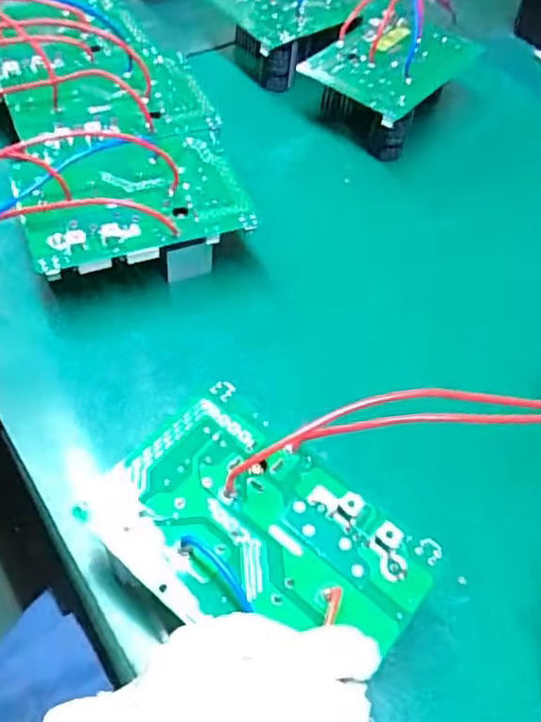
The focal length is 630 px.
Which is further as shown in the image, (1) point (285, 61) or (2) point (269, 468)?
(1) point (285, 61)

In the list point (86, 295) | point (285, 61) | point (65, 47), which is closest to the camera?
point (86, 295)

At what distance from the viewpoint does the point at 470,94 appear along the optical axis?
622 mm

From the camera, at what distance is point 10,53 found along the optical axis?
1.749ft

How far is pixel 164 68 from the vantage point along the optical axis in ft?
1.815

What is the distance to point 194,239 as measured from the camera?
44.1 cm

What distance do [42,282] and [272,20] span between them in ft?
1.231

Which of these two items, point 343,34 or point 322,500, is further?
point 343,34

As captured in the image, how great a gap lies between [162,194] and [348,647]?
327mm

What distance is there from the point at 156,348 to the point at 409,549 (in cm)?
23.8

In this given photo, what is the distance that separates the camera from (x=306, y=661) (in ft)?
0.870

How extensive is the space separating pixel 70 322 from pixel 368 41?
0.395 m

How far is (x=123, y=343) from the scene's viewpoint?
0.465m

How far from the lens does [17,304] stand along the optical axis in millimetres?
459

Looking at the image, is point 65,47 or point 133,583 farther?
point 65,47

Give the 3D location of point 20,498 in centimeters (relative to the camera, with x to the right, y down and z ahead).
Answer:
(-44.8, 24.5, 111.4)

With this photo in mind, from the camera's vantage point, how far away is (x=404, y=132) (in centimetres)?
57.3

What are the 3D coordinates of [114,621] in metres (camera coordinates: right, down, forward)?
(-0.084, 0.140, 0.336)

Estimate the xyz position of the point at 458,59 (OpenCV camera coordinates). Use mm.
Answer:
(183, -295, 618)

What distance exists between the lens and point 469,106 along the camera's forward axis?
622 mm

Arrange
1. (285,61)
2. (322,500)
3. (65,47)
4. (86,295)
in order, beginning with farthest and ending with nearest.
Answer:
1. (285,61)
2. (65,47)
3. (86,295)
4. (322,500)

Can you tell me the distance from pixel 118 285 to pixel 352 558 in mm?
272

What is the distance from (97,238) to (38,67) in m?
0.216
